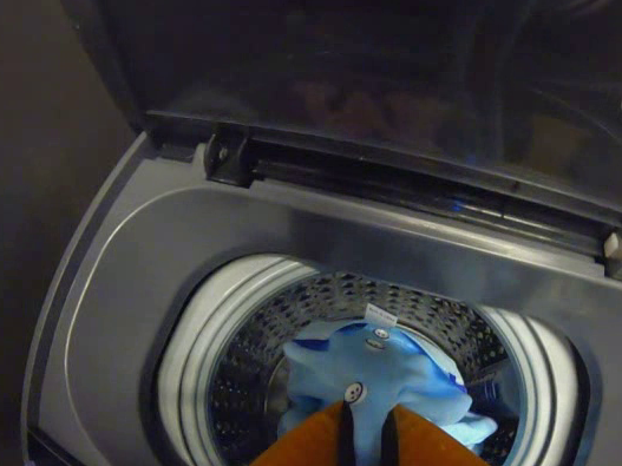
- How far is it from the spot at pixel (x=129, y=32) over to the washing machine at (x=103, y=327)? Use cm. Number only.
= 19.8
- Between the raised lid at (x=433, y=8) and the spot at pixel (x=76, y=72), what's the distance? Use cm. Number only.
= 21.5
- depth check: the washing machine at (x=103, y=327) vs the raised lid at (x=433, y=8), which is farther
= washing machine
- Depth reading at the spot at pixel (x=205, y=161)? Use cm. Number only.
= 22.0
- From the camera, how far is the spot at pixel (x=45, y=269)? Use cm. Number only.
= 20.7
